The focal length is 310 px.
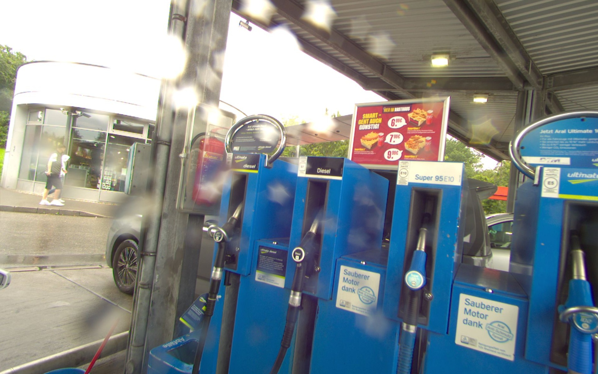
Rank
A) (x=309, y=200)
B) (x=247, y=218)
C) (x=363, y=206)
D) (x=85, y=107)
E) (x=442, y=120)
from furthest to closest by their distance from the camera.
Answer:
1. (x=85, y=107)
2. (x=247, y=218)
3. (x=309, y=200)
4. (x=363, y=206)
5. (x=442, y=120)

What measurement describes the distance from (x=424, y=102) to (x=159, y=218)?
3260mm

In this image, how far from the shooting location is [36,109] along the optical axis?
1364cm

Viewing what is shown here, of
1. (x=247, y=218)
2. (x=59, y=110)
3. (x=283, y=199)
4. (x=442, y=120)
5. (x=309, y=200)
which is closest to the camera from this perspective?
(x=442, y=120)

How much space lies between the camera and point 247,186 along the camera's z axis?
4.70ft

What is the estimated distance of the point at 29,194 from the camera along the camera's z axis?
40.8ft

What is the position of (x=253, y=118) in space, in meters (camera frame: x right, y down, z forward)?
(-0.21, -0.33, 1.37)

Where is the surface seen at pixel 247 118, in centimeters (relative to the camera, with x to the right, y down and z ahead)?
(-23, -32, 134)

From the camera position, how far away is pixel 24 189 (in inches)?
533

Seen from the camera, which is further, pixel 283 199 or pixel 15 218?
pixel 15 218

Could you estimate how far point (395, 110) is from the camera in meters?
1.28

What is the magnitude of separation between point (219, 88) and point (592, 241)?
688 cm

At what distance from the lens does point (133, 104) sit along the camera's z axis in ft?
42.5

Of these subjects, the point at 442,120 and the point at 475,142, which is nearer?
the point at 442,120

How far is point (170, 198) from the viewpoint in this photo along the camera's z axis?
1.97 metres

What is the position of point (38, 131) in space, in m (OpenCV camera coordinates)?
(-12.20, -2.88, 14.29)

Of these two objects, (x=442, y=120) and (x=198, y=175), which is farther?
(x=198, y=175)

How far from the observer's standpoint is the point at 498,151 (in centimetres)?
1441

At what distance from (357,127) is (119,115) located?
14.6 meters

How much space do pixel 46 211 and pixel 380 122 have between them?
11.1m

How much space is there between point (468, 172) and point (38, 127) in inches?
732

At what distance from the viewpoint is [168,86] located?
6.56ft

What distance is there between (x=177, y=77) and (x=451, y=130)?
1718 millimetres
